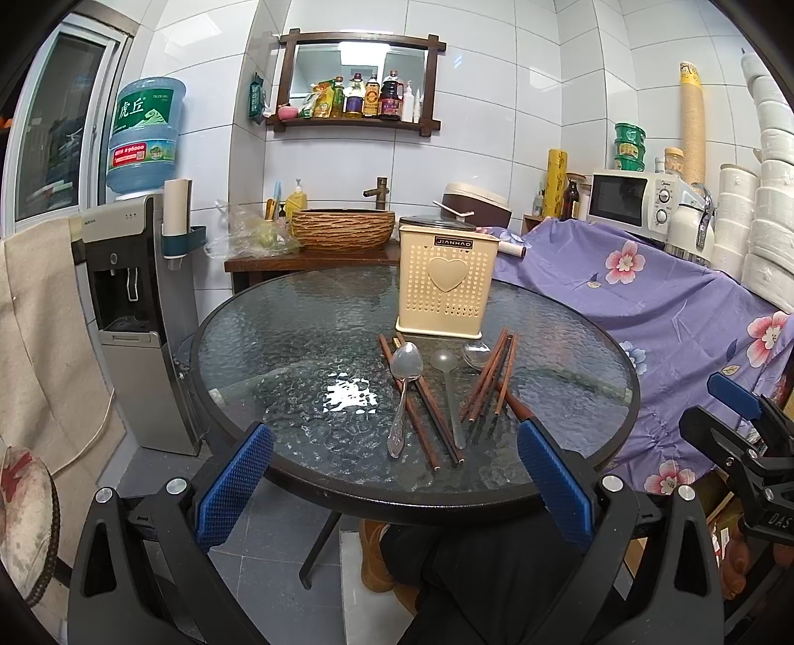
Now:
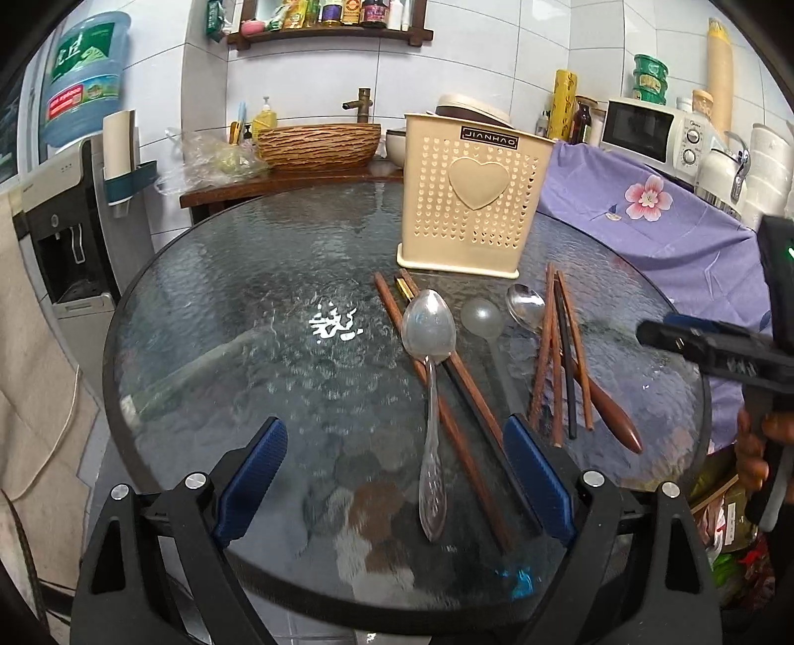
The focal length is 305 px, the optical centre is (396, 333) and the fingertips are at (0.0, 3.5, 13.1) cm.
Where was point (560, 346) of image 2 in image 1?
[493, 375]
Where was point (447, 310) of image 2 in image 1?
[418, 352]
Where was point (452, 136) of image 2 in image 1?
[429, 243]
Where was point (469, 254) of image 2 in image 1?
[443, 322]
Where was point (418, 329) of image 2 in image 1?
[399, 362]
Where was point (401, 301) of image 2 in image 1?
[394, 351]
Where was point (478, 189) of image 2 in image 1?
[447, 278]
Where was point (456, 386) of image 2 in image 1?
[419, 393]
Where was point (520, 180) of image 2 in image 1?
[475, 270]
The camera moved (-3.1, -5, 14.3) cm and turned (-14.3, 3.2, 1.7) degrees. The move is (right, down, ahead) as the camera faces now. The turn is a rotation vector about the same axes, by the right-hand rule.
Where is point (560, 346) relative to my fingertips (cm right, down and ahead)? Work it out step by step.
In image 1: (493, 375)
Lens distortion: too large to triangulate
Estimated depth: about 21.0 cm
Right of the camera: about 12.5 cm
Down from the camera: about 0.9 cm
Offset = (right, down, depth) - fingertips = (12.5, 0.9, 21.0) - (0.0, 3.5, 13.1) = (12.5, -2.6, 7.9) cm
Would the fingertips close on that exact spot? no
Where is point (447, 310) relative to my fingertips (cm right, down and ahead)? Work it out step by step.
In image 1: (418, 352)
Lens distortion: small
With the camera's turn undone = (418, 352) rotated by (14.3, -3.2, -1.7) degrees = (400, 275)
Shift in x = 400 - 447 = -47 px
Pixels from centre = 400 - 396 = 4 px
Depth = (focal length * move right - pixels from centre * move ahead) / shift = (305 * (-3.1) - 4 * 14.3) / (-47) = (-945.5 - 57.2) / (-47) = -1002.7 / (-47) = 21.3 cm
Right of the camera = (x - centre x) * depth / focal length = (447 - 396) * 21.3 / 305 = 3.6 cm
Down from the camera = (y - centre y) * depth / focal length = (310 - 333) * 21.3 / 305 = -1.6 cm
Offset = (right, down, depth) - fingertips = (3.6, -1.6, 21.3) - (0.0, 3.5, 13.1) = (3.6, -5.1, 8.2) cm
Would the fingertips close on that exact spot? no
